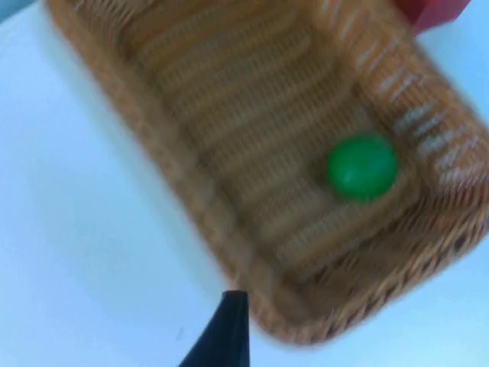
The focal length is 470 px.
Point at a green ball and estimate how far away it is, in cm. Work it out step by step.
Position in the image: (363, 167)
Edges: (330, 185), (394, 150)
Span in pixels = √((394 - 330)² + (185 - 150)²) = 73 px
Actual span ≈ 5.2 cm
Depth = focal length · actual span / span in pixels = 470 · 5.2 / 73 = 33.5 cm
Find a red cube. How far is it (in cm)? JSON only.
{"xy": [432, 11], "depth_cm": 34.3}
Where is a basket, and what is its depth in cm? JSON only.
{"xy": [192, 199], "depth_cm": 27.4}
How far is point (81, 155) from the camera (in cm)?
34.7
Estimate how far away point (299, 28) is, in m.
0.359
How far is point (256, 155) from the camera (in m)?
0.335
